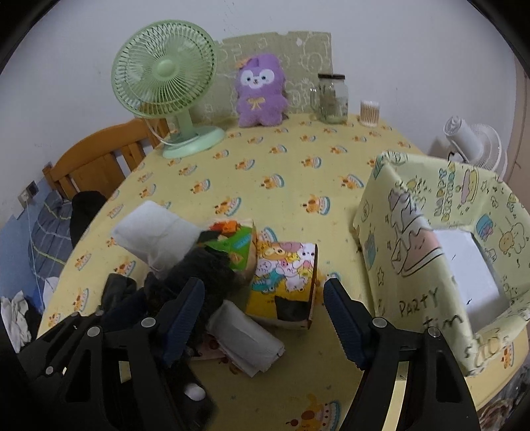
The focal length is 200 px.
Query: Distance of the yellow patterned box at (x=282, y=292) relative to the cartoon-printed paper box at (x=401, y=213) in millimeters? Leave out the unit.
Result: 99
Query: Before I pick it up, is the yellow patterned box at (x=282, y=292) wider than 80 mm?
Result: No.
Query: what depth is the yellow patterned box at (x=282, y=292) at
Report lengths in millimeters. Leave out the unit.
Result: 146
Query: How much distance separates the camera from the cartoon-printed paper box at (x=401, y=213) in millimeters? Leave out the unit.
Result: 99
